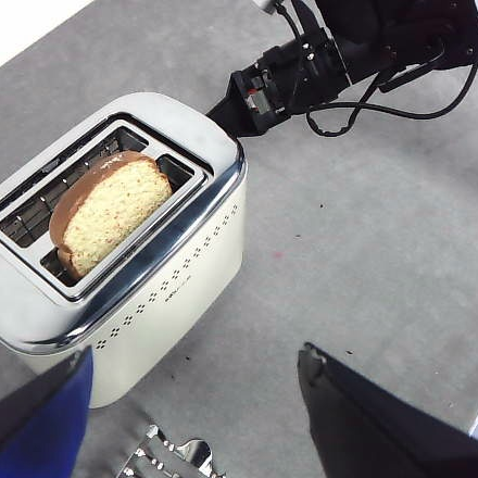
(1) In normalised coordinates running from -1 at the left edge to +1 at the right edge, is the toaster seen at (129, 310)'s horizontal coordinate positive or negative? Return JSON.
Solution: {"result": "negative"}
(2) Swiping the bread seen at (122, 189) toward the gripper: right or left, from the camera's view? Return JSON.
Solution: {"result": "right"}
(3) After a quarter turn clockwise of the image, which of the toaster seen at (129, 310) or the bread seen at (122, 189) lies closer to the right edge? Return JSON.
Solution: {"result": "the bread"}
